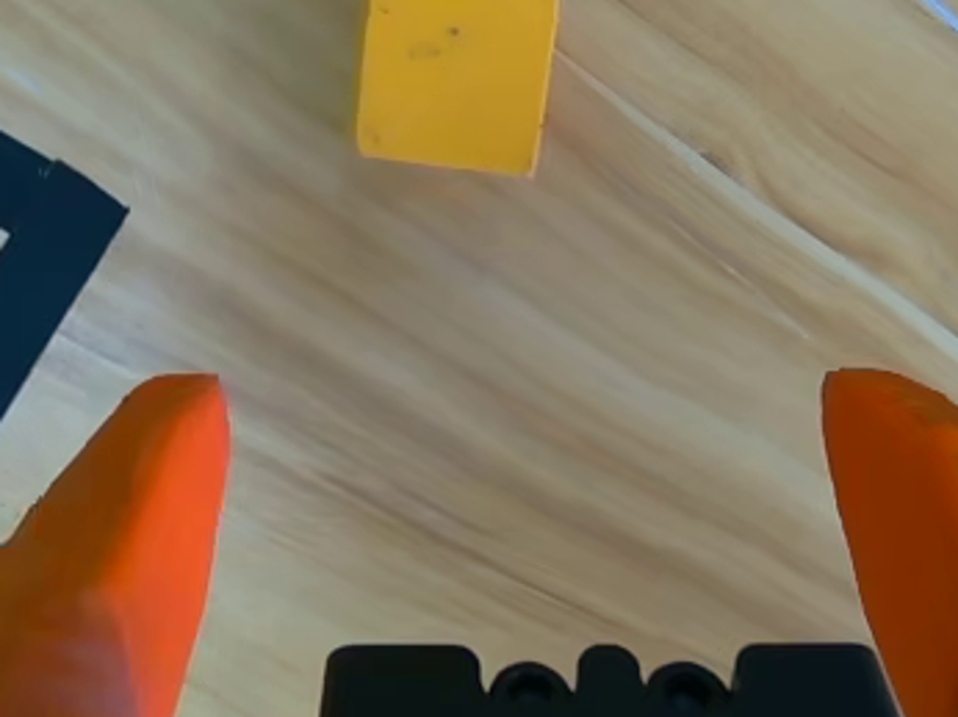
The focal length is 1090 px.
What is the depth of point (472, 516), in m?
0.291
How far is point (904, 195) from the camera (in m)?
0.293
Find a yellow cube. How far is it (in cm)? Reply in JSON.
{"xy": [458, 65], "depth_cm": 22.2}
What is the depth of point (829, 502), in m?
0.313
